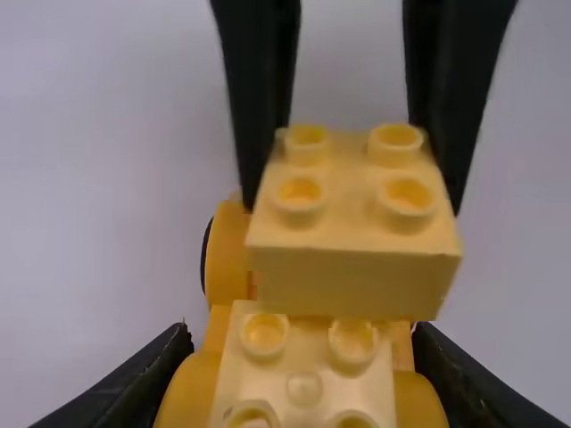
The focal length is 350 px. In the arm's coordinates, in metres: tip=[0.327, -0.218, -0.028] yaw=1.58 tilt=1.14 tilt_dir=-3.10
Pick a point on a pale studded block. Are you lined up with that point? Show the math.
Pale studded block: at (303, 388)
Spot straight below the gripper: (294, 343)
Offset right in the image ≈ 0.004 m
Offset up in the image ≈ -0.017 m
Image right, in the arm's axes = (cos(yaw), sin(yaw)) = (cos(1.58), sin(1.58)) = (-0.009, 1.000)
Image up, in the arm's axes = (-sin(yaw), cos(yaw)) = (-1.000, -0.009)
Move = offset right * image right + offset up * image up = 0.004 * (-0.009, 1.000) + (-0.017) * (-1.000, -0.009) = (0.017, 0.004) m
Target = tip + move = (0.327, -0.218) + (0.017, 0.004) = (0.344, -0.214) m
Length of the move = sqrt(0.017^2 + 0.004^2) = 0.017 m
Lined up (within 0.02 m)? 0.017 < 0.02, so yes
